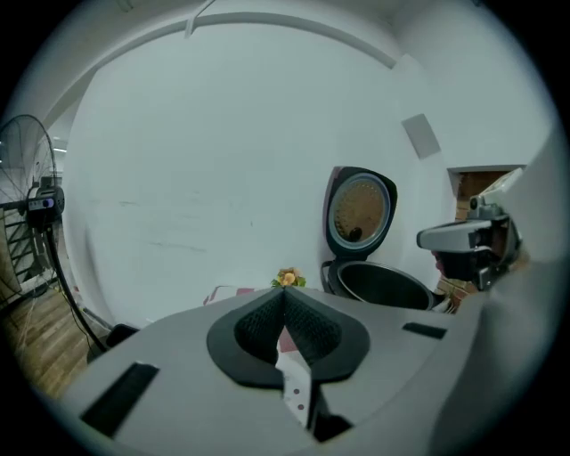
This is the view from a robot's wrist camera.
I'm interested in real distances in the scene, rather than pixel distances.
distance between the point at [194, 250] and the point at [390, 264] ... 0.909 m.
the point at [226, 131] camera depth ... 0.382 m.
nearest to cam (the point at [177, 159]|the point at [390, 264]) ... The point at [177, 159].
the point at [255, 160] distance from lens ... 0.417 m.
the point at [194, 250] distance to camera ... 0.430 m.
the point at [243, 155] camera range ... 0.407 m.
